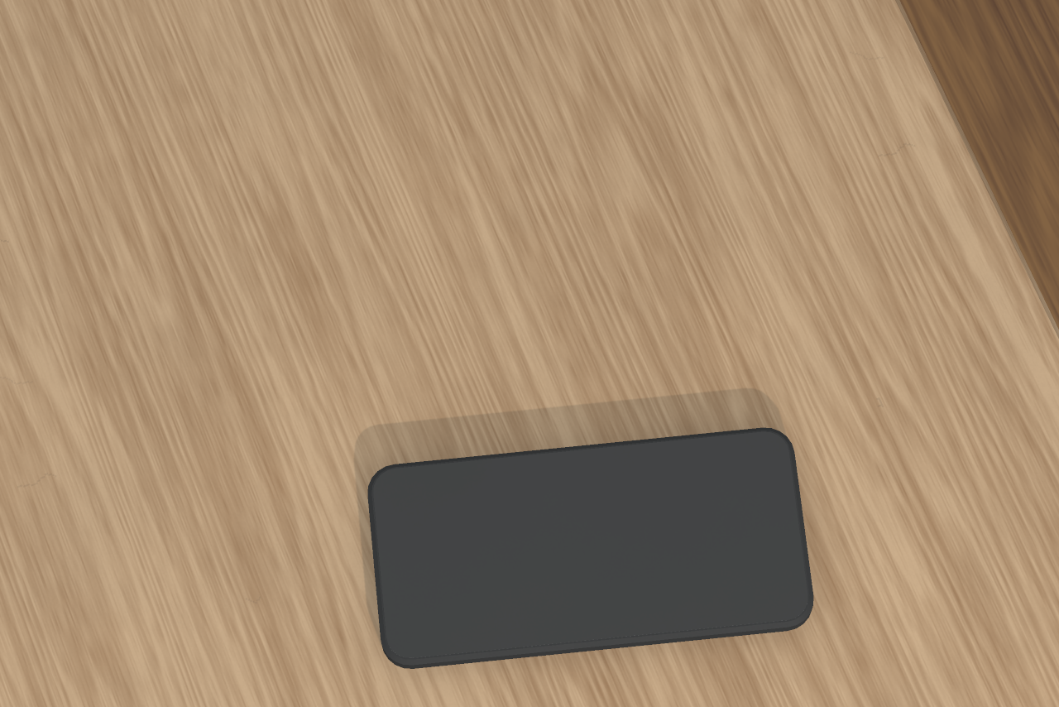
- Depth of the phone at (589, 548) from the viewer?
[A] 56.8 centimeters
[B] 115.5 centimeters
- B
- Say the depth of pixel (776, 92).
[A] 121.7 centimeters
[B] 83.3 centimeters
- A
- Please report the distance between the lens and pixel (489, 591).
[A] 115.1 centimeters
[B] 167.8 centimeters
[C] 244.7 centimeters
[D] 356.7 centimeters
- A
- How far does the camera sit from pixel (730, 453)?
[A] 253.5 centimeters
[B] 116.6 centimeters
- B
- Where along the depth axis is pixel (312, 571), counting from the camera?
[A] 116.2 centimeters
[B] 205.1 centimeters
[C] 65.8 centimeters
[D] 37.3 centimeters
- A
